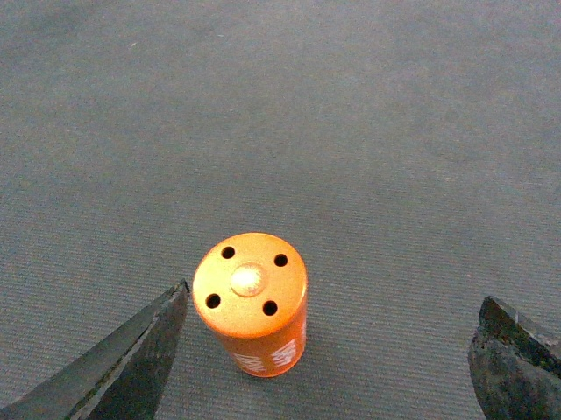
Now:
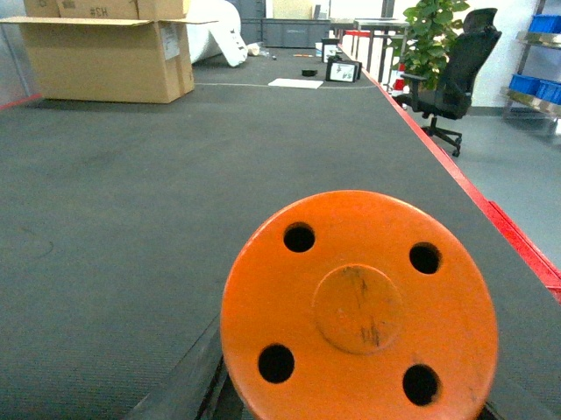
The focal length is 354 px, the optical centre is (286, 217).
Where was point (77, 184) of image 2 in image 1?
[32, 71]
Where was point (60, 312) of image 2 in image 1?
out of view
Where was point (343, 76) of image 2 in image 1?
out of view
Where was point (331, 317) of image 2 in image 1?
moved
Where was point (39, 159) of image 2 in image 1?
out of view
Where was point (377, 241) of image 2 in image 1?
moved
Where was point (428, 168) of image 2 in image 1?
out of view
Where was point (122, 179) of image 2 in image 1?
[105, 64]
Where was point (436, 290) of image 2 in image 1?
moved
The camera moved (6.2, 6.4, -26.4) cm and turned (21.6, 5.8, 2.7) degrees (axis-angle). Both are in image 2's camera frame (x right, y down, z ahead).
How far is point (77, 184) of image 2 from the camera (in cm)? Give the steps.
Same point in image 1: (32, 71)
Lens distortion: small
Corrected for the turn = (32, 71) rotated by (-21.6, -5.8, -2.7) degrees = (-8, 219)
Disparity in x = -8 − 77 = -85 px
Pixels from centre = -8 − 286 = -294 px
Depth = (focal length × move right − pixels from centre × move ahead) / disparity = (354 × 6.2 − (-294) × (-26.4)) / (-85) = (2194.8 − 7761.6) / (-85) = -5566.8 / (-85) = 65.5 cm
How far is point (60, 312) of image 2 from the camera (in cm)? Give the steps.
Same point in image 1: out of view, so can't triangulate
Estimated depth ≈ 38.1 cm
